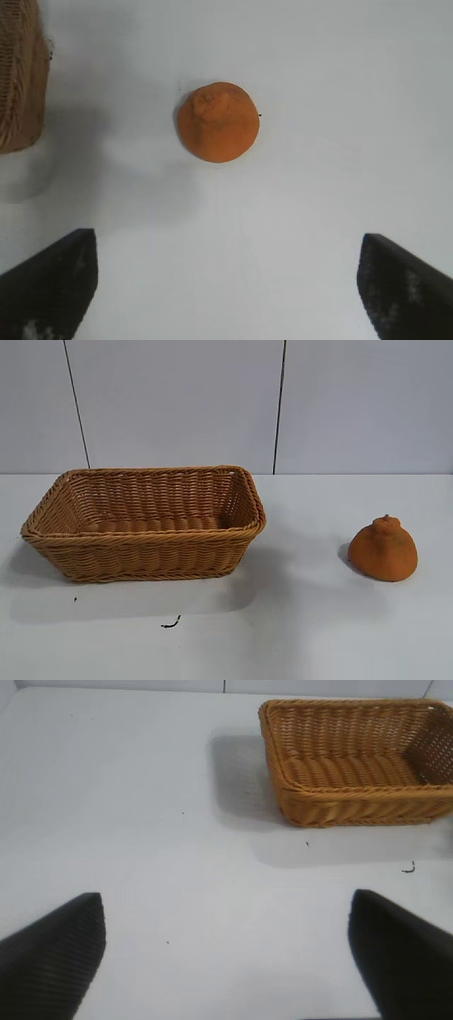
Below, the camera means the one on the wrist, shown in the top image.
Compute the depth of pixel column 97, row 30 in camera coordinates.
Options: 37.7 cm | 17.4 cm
37.7 cm
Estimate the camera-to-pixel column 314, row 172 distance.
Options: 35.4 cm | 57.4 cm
35.4 cm
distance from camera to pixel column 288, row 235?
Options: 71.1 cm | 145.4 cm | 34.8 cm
34.8 cm
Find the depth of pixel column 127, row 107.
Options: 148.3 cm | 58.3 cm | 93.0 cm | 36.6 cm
36.6 cm
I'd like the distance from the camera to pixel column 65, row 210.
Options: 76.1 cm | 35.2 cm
35.2 cm
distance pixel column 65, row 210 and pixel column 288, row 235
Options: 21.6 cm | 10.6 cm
21.6 cm
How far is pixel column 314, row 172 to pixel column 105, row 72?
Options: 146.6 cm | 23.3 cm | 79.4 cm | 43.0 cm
23.3 cm
